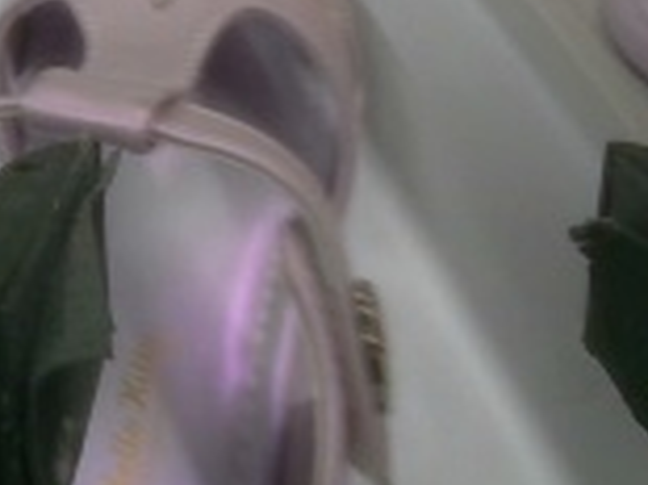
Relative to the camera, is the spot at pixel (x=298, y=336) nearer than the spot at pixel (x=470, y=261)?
yes
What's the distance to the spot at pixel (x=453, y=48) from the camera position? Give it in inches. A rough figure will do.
8 inches
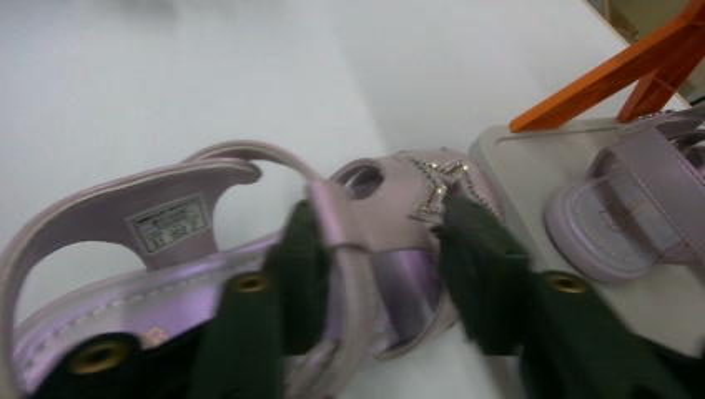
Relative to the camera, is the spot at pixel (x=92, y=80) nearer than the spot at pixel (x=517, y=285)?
no
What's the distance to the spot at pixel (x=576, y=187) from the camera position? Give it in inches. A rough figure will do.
7 inches
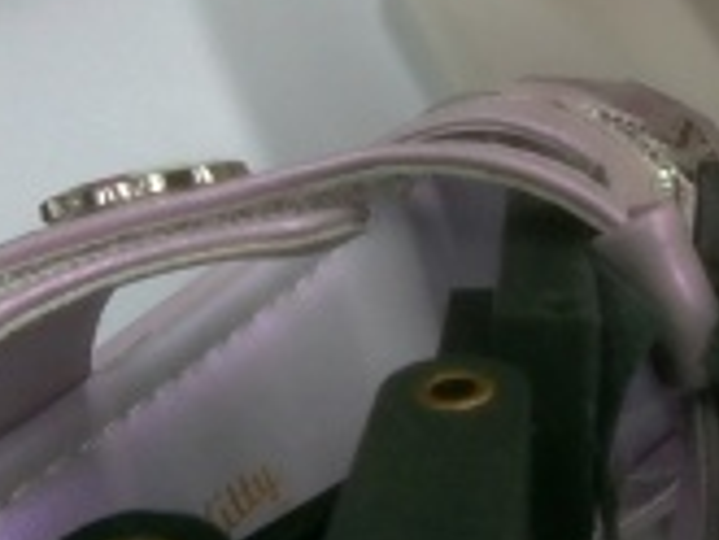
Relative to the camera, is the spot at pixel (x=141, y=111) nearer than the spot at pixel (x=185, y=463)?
no
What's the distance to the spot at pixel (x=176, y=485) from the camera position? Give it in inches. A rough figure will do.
5 inches
